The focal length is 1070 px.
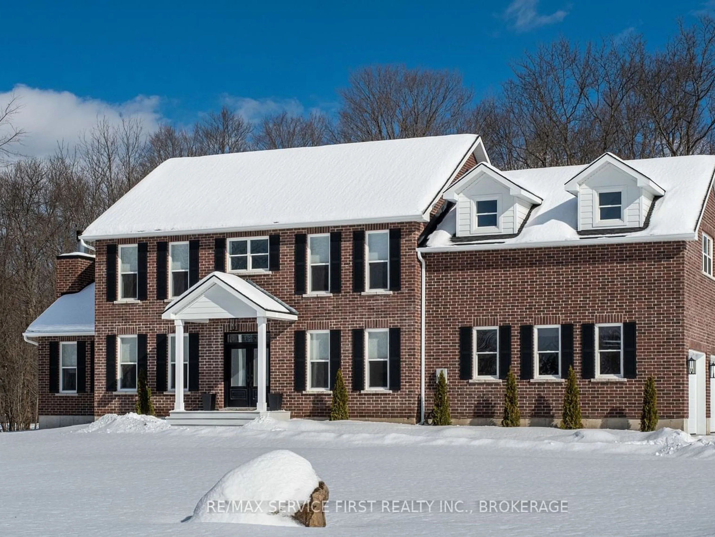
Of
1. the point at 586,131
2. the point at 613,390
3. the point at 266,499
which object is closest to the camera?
the point at 266,499

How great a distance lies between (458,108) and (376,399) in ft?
84.3

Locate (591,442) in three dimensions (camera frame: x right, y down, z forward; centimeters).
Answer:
(488, 361, 2211)

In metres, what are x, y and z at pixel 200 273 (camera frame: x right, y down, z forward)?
(-4.37, 0.14, 29.98)

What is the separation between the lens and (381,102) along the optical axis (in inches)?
2022

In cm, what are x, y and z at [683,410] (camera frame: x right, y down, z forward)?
(772, 336, 2509)

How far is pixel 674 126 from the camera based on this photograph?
42.3 m

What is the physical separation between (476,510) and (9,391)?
3800 cm

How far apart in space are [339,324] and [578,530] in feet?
58.5

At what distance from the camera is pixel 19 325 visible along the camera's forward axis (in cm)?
4810

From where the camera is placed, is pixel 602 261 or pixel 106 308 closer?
pixel 602 261

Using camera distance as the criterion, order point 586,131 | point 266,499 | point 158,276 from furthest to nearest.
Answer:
point 586,131 > point 158,276 > point 266,499

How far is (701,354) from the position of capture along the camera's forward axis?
90.7 feet

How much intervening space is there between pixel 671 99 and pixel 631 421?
69.5 ft

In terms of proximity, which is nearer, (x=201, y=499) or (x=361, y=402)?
(x=201, y=499)

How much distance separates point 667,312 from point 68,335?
58.1 ft

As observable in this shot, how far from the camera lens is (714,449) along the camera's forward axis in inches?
782

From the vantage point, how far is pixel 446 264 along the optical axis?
27.9 meters

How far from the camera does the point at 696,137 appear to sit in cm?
4229

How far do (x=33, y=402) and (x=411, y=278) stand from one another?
25262 millimetres

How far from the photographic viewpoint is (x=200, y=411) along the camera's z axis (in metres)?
28.5

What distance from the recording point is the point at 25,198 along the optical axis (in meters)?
50.6
